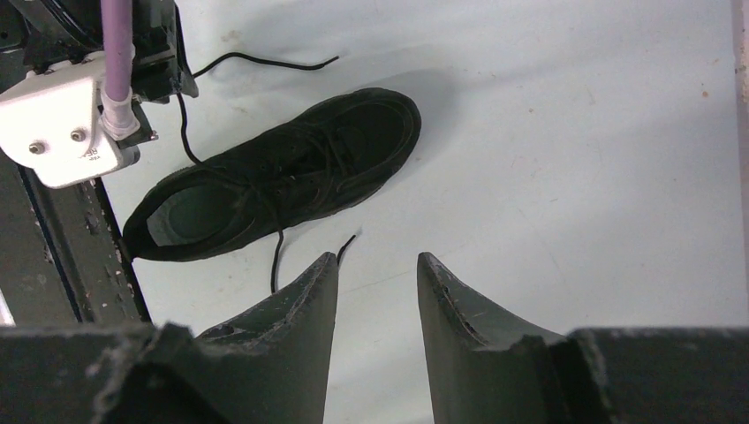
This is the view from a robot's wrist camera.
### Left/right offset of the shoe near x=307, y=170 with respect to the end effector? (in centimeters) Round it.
Centering the tool tip on the shoe near x=307, y=170 calls for a sideways translation of 6 centimeters left.

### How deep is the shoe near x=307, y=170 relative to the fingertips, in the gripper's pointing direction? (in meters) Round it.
The axial distance from the jaws to the shoe near x=307, y=170 is 0.15 meters.

